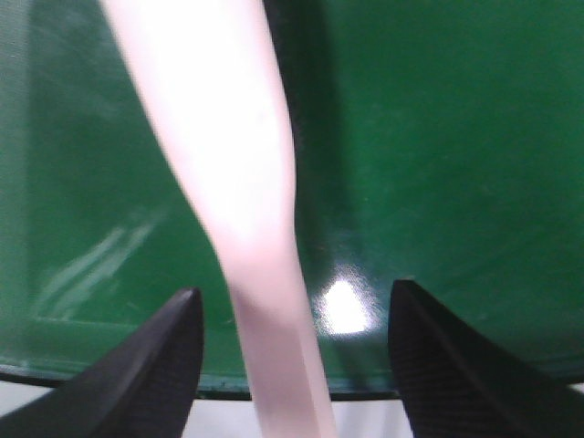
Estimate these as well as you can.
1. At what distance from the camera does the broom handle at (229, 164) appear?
approx. 12 cm
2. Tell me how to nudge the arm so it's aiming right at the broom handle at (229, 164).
left 2 cm, then up 4 cm
